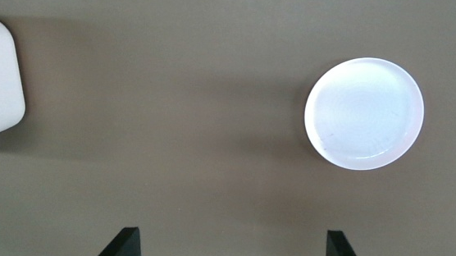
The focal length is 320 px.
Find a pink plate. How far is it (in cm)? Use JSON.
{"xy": [363, 112], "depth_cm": 51.2}
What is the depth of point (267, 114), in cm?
54.0
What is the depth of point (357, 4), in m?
0.478
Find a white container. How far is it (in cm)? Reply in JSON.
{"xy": [5, 80], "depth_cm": 52.4}
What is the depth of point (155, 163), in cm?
58.9
